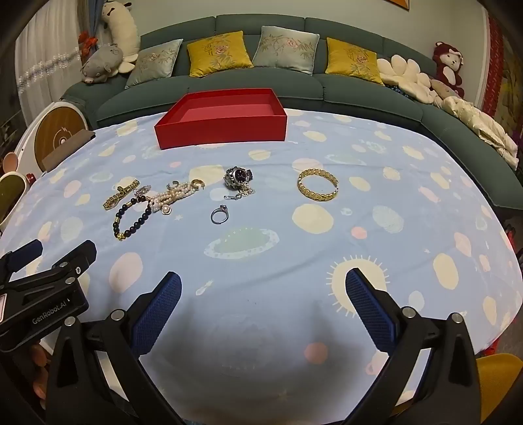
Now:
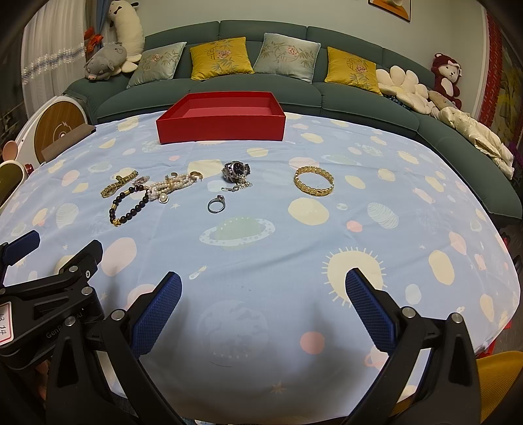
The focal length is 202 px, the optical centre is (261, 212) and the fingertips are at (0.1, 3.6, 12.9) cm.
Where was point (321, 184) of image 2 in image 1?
[325, 188]
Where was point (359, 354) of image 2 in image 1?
[361, 361]
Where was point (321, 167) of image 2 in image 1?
[324, 169]
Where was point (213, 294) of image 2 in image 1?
[219, 308]
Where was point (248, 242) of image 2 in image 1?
[252, 254]
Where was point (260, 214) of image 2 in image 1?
[263, 224]
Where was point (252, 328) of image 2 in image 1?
[258, 340]
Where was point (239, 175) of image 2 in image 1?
[241, 182]
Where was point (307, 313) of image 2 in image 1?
[311, 324]
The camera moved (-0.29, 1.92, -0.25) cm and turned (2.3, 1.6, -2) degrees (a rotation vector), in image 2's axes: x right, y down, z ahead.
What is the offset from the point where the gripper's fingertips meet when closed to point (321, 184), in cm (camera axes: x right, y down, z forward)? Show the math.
Same point in image 1: (325, 188)
Lens distortion: small
Corrected for the turn = (325, 188) rotated by (-2.3, -1.6, 2) degrees = (319, 198)
Shift in y = 198 - 184 = 14 px
Pixels from centre = 198 - 212 = -14 px
Depth = (focal length · move down - pixels from centre · move ahead) / shift = (202 · 1.92 - (-14) · (-0.25)) / 14 = (387.84 - 3.5) / 14 = 384.34 / 14 = 27.5 cm
Right of the camera ≈ 8.4 cm
Down from the camera ≈ -3.8 cm
Offset = (right, down, depth) - fingertips = (8.4, -3.8, 27.5) - (0.1, 3.6, 12.9) = (8.3, -7.4, 14.6) cm
Between the fingers? no
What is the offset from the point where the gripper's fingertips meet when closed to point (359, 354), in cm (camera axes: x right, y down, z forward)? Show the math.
Same point in image 1: (361, 361)
Lens distortion: too large to triangulate
Depth ≈ 11.5 cm
Right of the camera ≈ 7.7 cm
Down from the camera ≈ 11.2 cm
Offset = (right, down, depth) - fingertips = (7.7, 11.2, 11.5) - (0.1, 3.6, 12.9) = (7.6, 7.6, -1.4) cm
Between the fingers? no
